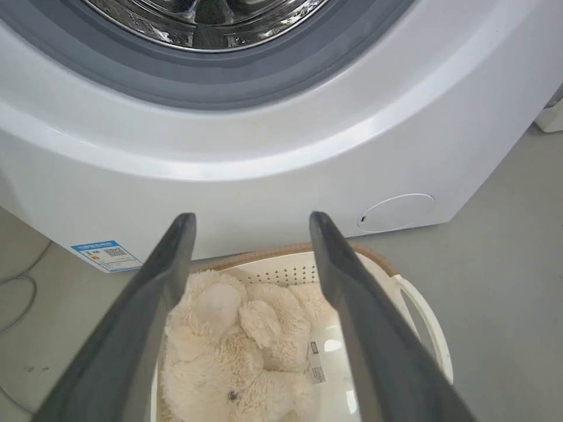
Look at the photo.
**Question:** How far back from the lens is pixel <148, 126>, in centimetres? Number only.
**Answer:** 27.2

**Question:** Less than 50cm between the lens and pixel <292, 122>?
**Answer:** Yes

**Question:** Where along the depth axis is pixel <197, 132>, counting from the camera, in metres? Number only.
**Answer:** 0.287

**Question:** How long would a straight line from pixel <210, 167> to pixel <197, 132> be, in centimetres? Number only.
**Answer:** 4.5

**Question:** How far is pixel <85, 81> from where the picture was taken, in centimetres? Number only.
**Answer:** 22.4

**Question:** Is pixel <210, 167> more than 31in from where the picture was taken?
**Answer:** No

